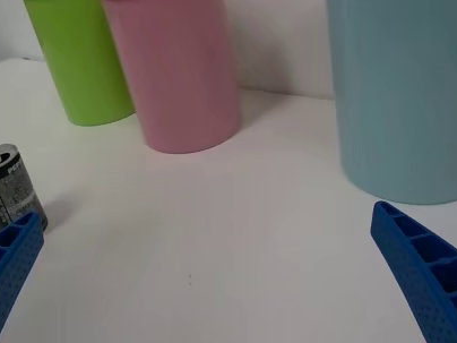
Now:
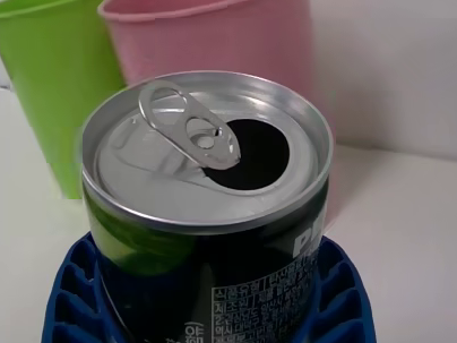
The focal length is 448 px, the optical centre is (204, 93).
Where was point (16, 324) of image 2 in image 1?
[42, 183]
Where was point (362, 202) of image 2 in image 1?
[262, 121]
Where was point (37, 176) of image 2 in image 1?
[53, 112]
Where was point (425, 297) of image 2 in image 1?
[280, 162]
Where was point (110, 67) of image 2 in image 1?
[105, 32]
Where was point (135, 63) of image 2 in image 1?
[117, 24]
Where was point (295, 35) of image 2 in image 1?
[208, 9]
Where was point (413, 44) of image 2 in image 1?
[299, 21]
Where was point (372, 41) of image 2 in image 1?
[275, 19]
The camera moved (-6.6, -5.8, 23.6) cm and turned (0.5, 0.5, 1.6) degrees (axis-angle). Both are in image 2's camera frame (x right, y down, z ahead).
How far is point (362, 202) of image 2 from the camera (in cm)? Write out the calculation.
Match in image 1: (262, 121)
Lens distortion: small
Without the rotation = (262, 121) rotated by (-0.5, -0.5, -1.6) degrees = (259, 123)
Parallax in x = 259 - 362 = -103 px
Pixels from centre = 259 - 204 = 55 px
Depth = (focal length * move right - pixels from centre * move ahead) / parallax = (448 * (-6.6) - 55 * 23.6) / (-103) = (-2956.8 - 1298) / (-103) = -4254.8 / (-103) = 41.3 cm
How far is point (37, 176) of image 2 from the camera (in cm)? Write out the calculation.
Match in image 1: (53, 112)
Lens distortion: small
Without the rotation = (53, 112) rotated by (-0.5, -0.5, -1.6) degrees = (49, 120)
Parallax in y = 120 - 176 = -56 px
Pixels from centre = 120 - 93 = 27 px
Depth = (focal length * move down - pixels from centre * move ahead) / parallax = (448 * (-5.8) - 27 * 23.6) / (-56) = (-2598.4 - 637.2) / (-56) = -3235.6 / (-56) = 57.8 cm
